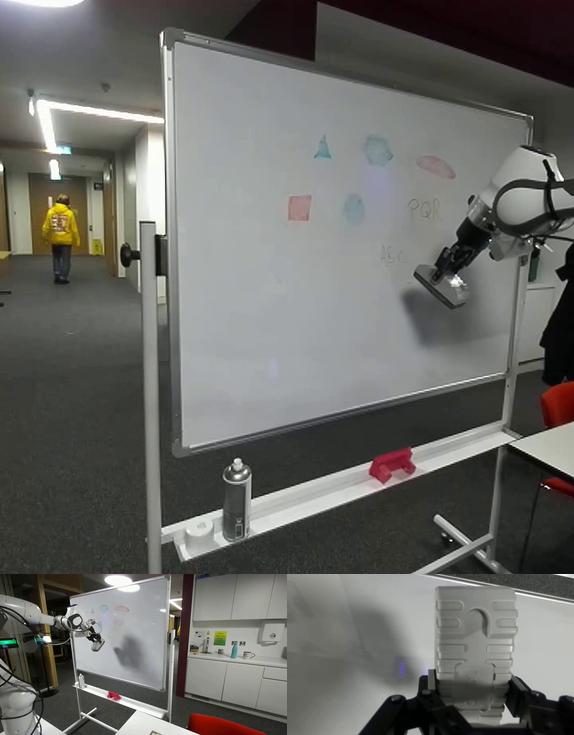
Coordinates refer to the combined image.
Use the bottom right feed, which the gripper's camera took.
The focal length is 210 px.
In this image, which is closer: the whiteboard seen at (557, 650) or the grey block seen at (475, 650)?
grey block
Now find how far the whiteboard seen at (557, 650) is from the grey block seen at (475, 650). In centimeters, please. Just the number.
52.1
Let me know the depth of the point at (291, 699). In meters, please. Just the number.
0.525
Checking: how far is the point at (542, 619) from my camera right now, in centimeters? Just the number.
55.9
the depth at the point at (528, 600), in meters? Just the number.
0.560
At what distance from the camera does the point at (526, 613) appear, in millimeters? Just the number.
556
